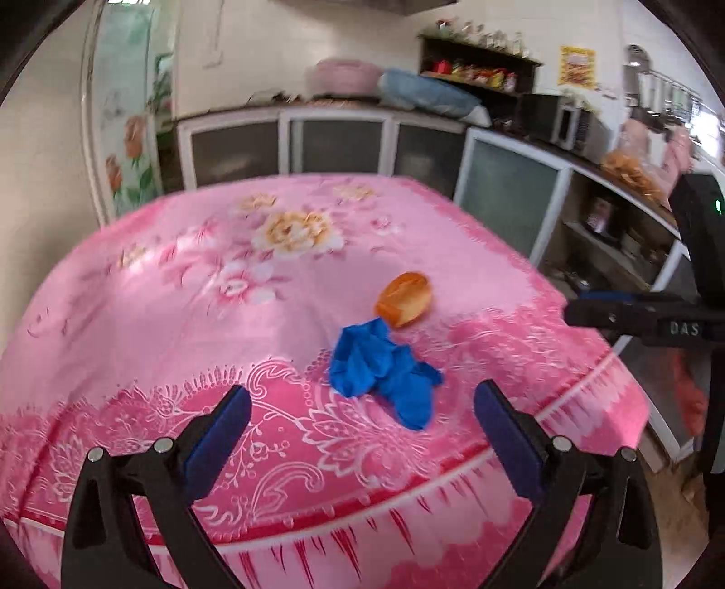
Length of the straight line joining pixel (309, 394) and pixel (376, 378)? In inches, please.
Close to 2.0in.
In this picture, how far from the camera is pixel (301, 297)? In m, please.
Pixel (301, 297) sits about 0.275m away.
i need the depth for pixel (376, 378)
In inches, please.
I'd estimate 7.2in.
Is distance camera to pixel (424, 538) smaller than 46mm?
nope
